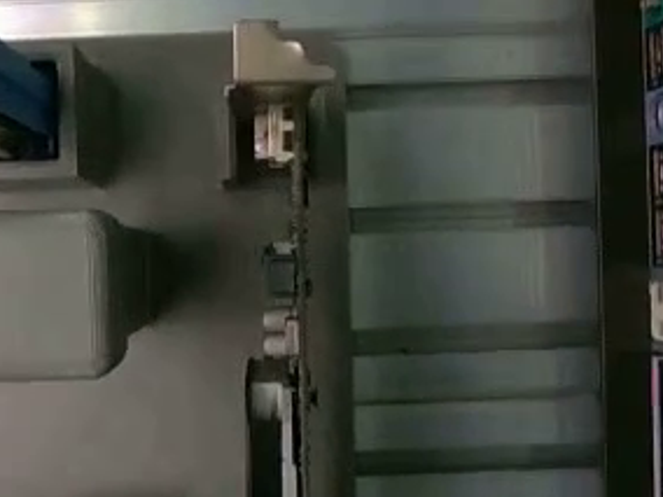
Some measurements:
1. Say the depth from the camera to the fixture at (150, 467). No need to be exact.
0.29m
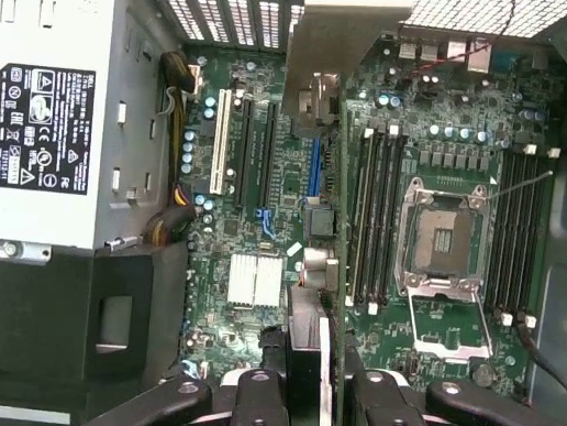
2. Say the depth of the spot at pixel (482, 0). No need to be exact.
0.28m
